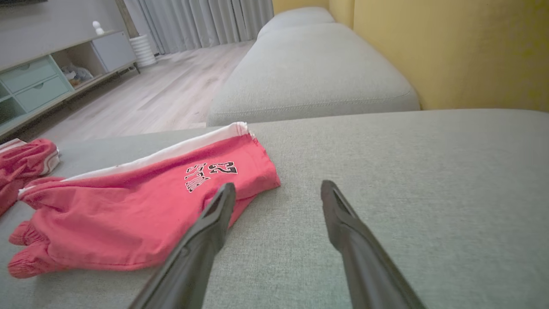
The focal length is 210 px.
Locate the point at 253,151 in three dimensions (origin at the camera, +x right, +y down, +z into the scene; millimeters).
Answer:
(-28, -28, 281)

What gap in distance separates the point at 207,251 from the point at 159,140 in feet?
1.267

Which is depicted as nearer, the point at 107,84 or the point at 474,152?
the point at 474,152

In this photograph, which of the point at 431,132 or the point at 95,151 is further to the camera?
the point at 95,151

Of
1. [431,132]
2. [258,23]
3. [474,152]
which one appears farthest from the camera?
[258,23]

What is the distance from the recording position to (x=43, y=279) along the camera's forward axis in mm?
204

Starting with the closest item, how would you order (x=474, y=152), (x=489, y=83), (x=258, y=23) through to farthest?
(x=474, y=152)
(x=489, y=83)
(x=258, y=23)

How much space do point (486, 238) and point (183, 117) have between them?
60.75 inches

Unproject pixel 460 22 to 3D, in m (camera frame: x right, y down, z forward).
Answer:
(0.363, -0.294, 0.392)

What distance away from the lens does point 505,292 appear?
0.141 m

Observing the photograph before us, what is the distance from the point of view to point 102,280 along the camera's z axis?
19.4cm

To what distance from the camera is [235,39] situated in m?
3.311

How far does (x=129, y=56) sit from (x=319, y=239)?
10.723ft

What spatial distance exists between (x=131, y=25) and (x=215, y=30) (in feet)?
3.775

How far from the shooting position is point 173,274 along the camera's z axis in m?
0.064

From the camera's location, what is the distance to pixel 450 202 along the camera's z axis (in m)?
0.199

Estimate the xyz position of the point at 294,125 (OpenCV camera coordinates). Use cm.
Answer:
(3.4, -8.1, 36.5)

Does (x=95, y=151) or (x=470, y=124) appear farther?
(x=95, y=151)

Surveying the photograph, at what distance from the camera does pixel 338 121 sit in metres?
0.352

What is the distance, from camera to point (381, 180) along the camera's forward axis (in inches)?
9.12

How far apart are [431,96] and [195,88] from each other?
1.818 meters

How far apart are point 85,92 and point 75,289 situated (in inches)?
125.09

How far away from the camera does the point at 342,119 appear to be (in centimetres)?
35.5
